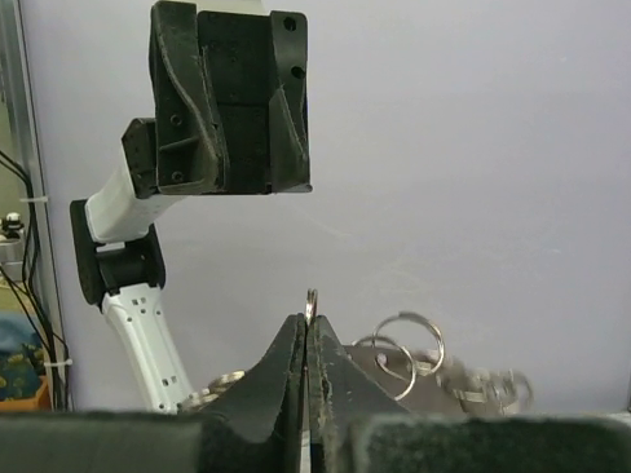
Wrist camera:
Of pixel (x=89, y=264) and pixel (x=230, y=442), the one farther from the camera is pixel (x=89, y=264).
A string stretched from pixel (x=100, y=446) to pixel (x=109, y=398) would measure 90.1 cm.
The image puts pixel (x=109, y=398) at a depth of 82.9 cm.
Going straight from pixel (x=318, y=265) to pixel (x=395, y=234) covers 13.4 cm.
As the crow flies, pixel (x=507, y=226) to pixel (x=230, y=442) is 86.8 cm.
